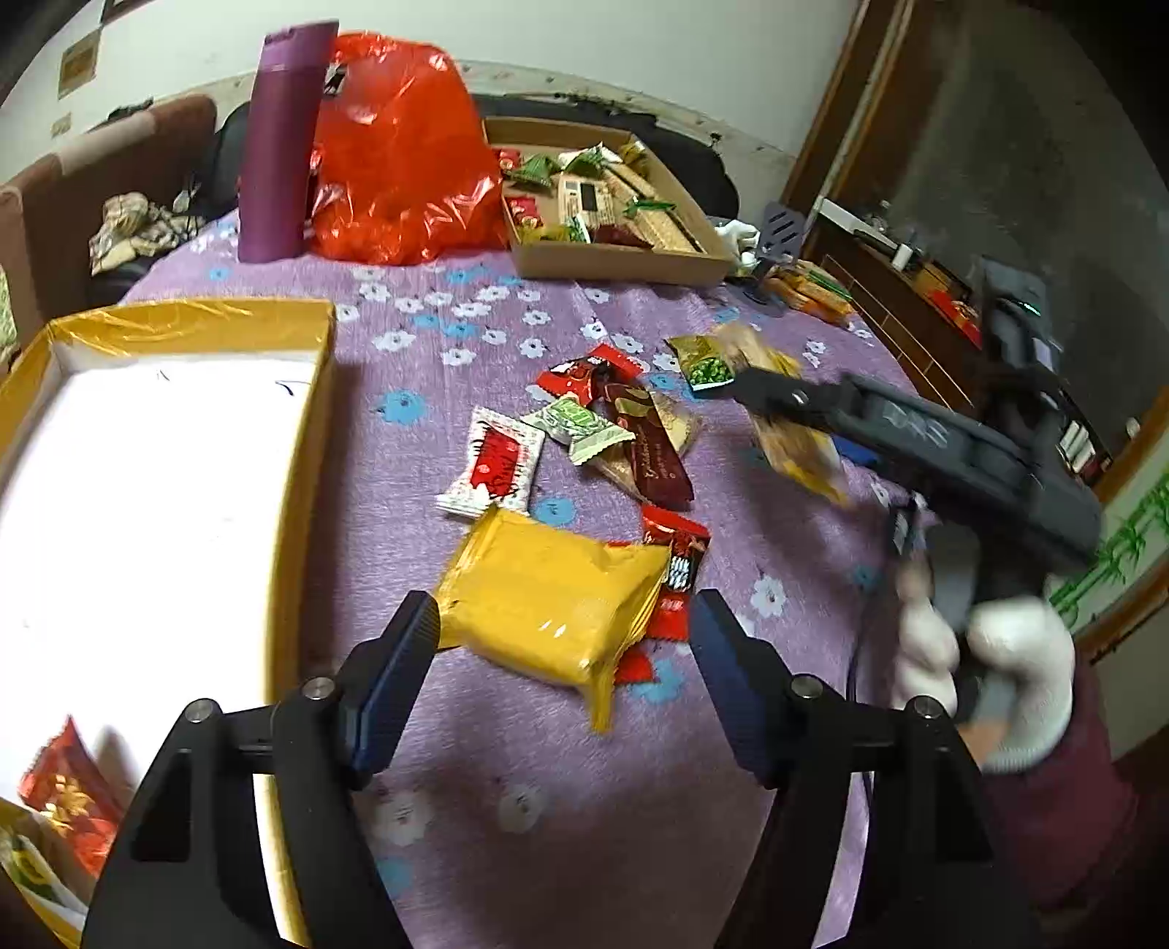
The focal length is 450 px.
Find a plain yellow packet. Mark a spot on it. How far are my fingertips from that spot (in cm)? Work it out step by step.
Where the fingertips would meet: at (561, 597), depth ≈ 13.1 cm
Plain yellow packet: at (549, 604), depth ≈ 15.5 cm
Ahead = object depth − fingertip depth = 15.5 − 13.1 = 2.4 cm
Right of the fingertips ≈ -0.4 cm
Down from the fingertips ≈ 0.9 cm
Straight-line distance = √(ahead² + right² + down²) = √(2.4² + (-0.4)² + 0.9²) = 2.6 cm
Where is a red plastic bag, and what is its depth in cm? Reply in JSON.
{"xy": [408, 176], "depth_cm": 29.6}
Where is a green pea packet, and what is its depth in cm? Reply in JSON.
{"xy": [703, 367], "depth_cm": 29.6}
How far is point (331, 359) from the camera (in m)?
0.198
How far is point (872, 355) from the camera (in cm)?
46.0
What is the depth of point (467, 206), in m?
0.331
